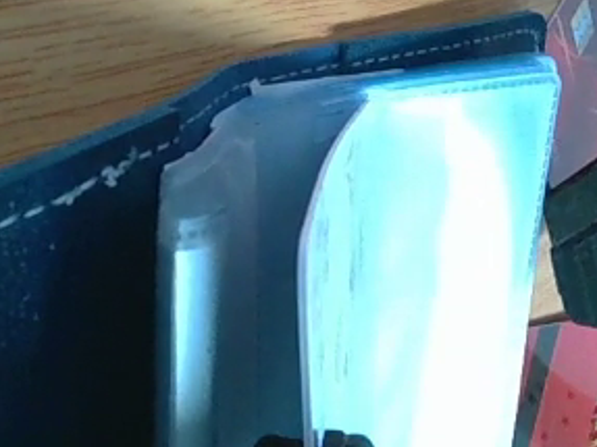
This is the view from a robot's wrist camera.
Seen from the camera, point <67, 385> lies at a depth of 9 centimeters.
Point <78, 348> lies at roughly 9 centimeters from the camera.
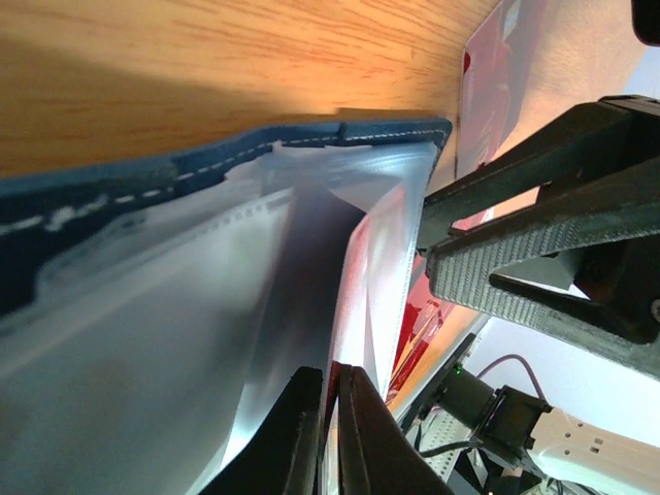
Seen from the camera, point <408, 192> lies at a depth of 12 centimeters.
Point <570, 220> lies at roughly 10 centimeters from the camera.
